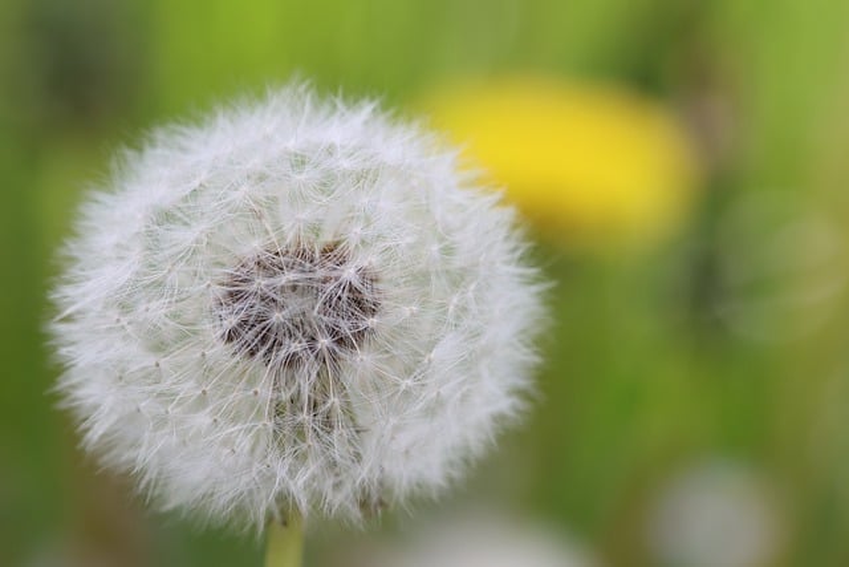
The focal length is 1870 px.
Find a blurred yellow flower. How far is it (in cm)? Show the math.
Position in the image: (577, 154)
Opposite edges: (426, 98), (691, 202)
Apparent size = √((691 - 426)² + (202 - 98)²) = 285 px
True size ≈ 4.1 cm
Distance from the camera = focal length × true size / apparent size = 1870 × 4.1 / 285 = 26.9 cm
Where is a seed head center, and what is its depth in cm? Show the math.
Position in the image: (297, 304)
Opposite edges: (218, 314), (378, 296)
Apparent size = √((378 - 218)² + (314 - 296)²) = 161 px
True size ≈ 1.4 cm
Distance from the camera = focal length × true size / apparent size = 1870 × 1.4 / 161 = 16.3 cm
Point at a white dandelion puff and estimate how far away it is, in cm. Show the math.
Position in the image: (295, 314)
Opposite edges: (52, 329), (537, 298)
Apparent size = √((537 - 52)² + (329 - 298)²) = 486 px
True size ≈ 4.3 cm
Distance from the camera = focal length × true size / apparent size = 1870 × 4.3 / 486 = 16.5 cm
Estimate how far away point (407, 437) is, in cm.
16.2
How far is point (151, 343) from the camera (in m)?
0.164
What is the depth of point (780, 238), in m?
0.312
